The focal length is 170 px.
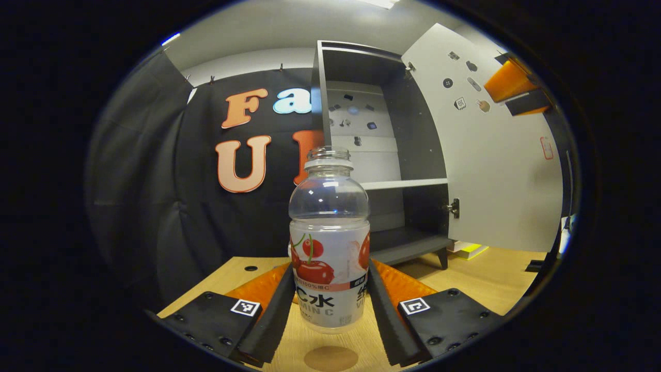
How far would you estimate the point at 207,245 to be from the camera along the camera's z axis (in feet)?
2.197

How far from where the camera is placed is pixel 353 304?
3.84 inches

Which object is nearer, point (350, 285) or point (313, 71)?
point (350, 285)

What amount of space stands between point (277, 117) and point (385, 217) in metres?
0.769

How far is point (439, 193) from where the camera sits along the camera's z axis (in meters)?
0.422

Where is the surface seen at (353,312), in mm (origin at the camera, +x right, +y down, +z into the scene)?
(20, 115, 97)

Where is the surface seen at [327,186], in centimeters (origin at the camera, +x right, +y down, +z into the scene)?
(-0.1, -0.1, 10.8)

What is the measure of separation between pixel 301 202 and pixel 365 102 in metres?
0.778

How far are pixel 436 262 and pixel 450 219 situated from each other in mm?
222

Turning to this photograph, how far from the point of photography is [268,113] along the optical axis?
0.773m

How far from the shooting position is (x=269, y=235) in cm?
72.5

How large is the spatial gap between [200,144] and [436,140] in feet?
3.612

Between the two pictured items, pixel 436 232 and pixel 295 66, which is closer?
pixel 436 232

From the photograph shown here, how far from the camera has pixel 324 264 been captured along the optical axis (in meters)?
0.095

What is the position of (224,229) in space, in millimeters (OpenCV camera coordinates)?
(-536, 238, 700)

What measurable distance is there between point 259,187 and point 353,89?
72.0 centimetres

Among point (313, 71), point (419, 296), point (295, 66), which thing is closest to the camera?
point (419, 296)

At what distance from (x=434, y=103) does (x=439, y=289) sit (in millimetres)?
621

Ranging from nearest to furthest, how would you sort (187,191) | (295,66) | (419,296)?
1. (419,296)
2. (187,191)
3. (295,66)

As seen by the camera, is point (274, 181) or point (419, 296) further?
point (274, 181)

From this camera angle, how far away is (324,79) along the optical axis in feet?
1.119

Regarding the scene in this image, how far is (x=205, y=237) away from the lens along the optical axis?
67.1 centimetres

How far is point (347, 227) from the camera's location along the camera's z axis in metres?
0.101
